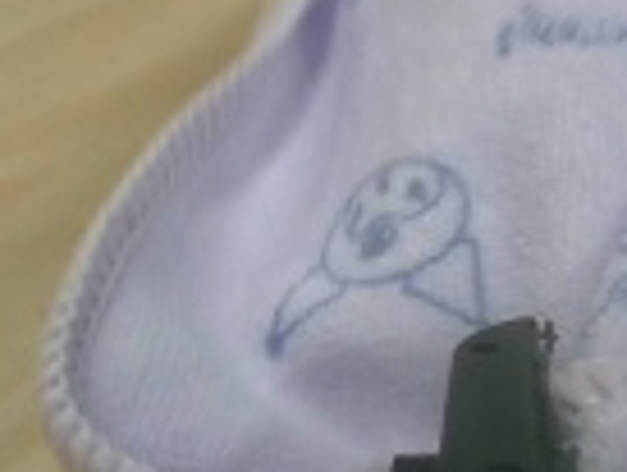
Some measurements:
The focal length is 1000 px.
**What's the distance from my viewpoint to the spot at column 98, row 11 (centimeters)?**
Its depth is about 24.4 centimeters.

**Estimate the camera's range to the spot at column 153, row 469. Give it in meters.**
0.115 meters from the camera.

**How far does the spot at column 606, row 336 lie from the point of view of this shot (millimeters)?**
Around 109 millimeters.

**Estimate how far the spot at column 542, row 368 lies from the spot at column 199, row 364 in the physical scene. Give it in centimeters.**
Best guess: 5.8 centimeters.

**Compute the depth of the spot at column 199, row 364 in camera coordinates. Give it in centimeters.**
It's roughly 13.8 centimeters from the lens.

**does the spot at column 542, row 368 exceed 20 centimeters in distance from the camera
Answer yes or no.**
No.

